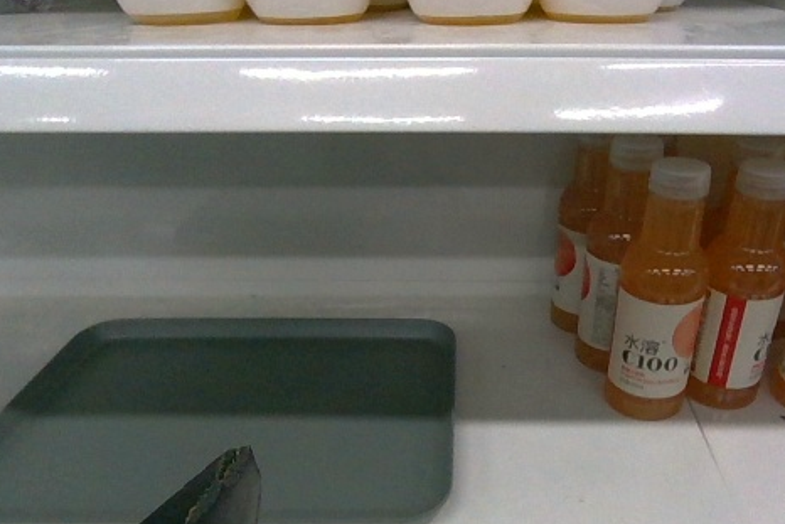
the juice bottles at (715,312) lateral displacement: right by 174 millimeters
